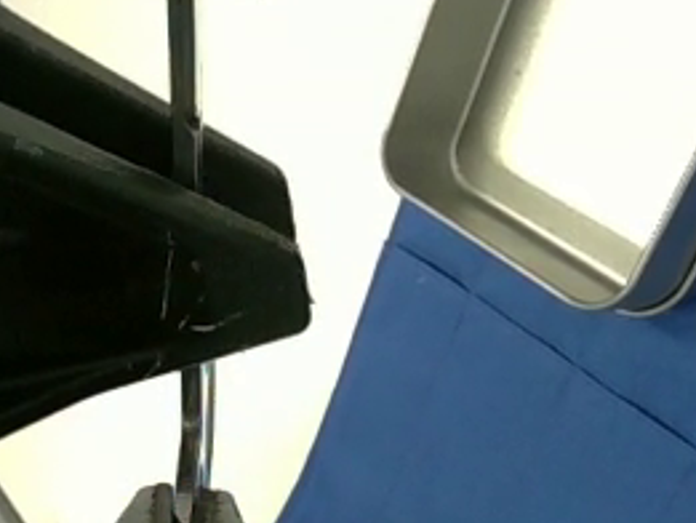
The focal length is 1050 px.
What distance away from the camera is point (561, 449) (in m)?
0.286

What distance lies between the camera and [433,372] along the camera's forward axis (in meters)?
0.320

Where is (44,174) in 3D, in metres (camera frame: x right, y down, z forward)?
(-0.031, -0.009, 0.104)

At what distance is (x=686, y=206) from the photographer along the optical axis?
0.776 ft

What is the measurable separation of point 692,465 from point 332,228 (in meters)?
0.145

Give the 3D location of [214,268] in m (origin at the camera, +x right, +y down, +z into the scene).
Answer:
(-0.015, 0.001, 0.119)

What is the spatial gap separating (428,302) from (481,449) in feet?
0.154

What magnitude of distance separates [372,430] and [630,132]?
124mm

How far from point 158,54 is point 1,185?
344 mm

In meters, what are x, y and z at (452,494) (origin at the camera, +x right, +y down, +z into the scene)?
(0.031, 0.070, 0.314)

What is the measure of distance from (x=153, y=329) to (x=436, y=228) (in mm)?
206

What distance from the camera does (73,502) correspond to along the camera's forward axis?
499 millimetres

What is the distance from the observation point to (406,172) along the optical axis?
0.991 feet

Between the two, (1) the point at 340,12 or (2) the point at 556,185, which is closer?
(2) the point at 556,185

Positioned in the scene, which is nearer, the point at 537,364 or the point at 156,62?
the point at 537,364

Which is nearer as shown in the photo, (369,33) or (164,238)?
(164,238)

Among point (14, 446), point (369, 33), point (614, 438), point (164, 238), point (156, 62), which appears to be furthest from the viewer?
point (14, 446)

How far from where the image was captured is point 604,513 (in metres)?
0.276

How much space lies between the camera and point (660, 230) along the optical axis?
23.7 centimetres

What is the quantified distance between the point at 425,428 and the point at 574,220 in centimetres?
8.0

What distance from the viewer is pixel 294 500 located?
36.8 centimetres

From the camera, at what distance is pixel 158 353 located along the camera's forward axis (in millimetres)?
123

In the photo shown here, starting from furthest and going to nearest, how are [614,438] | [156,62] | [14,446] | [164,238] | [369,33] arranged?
[14,446]
[156,62]
[369,33]
[614,438]
[164,238]
